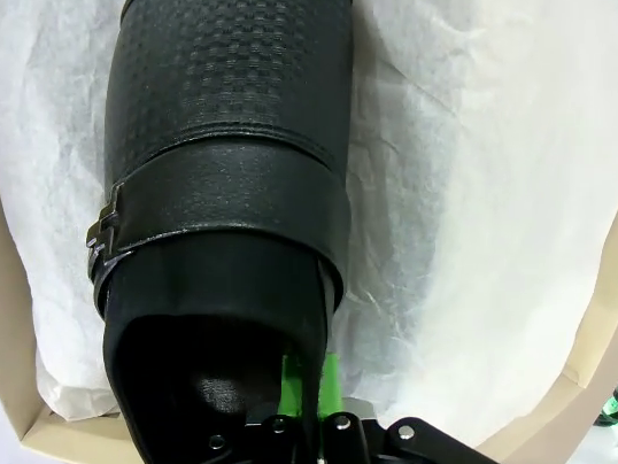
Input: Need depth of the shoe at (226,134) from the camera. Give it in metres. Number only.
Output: 0.095
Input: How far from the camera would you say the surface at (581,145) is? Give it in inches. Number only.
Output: 7.0
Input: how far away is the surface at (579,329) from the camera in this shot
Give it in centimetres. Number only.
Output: 28.2
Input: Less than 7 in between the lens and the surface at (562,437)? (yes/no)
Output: No.
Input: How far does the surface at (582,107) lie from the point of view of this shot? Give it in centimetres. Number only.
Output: 16.4
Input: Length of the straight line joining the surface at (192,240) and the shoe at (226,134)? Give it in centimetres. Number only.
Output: 2.6
